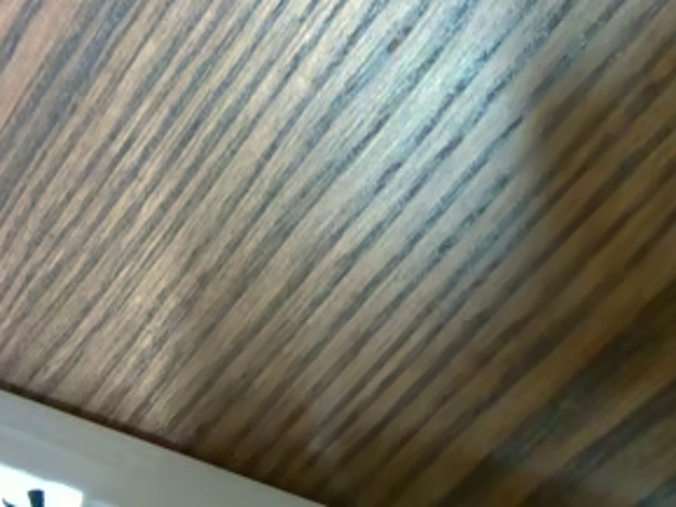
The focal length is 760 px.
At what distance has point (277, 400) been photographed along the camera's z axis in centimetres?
11.5

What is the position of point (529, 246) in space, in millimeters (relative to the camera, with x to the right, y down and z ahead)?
(25, -1, 97)

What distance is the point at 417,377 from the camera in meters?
0.106

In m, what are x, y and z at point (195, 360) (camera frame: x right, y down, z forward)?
(-0.021, 0.016, 0.119)

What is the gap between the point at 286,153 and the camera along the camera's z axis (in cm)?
10.8

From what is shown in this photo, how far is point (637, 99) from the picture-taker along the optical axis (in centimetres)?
8.9

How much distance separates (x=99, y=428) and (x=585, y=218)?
81mm

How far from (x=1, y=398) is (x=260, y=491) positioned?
45 mm

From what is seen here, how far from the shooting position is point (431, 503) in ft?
0.356

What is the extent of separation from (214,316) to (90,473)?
2.7 centimetres

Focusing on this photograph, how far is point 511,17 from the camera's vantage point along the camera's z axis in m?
0.093

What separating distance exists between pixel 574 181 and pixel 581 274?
12 mm

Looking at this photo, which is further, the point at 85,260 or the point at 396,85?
the point at 85,260

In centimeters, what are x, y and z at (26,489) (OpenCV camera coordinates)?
(-4.2, 3.2, 11.0)

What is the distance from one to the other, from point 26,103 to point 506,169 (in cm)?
7.2

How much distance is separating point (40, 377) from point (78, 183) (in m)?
0.033

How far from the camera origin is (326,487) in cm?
11.4

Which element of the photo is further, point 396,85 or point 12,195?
point 12,195

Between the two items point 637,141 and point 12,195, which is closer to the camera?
point 637,141

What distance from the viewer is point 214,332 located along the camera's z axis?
0.117 meters

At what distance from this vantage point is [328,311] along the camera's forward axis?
11.0 cm
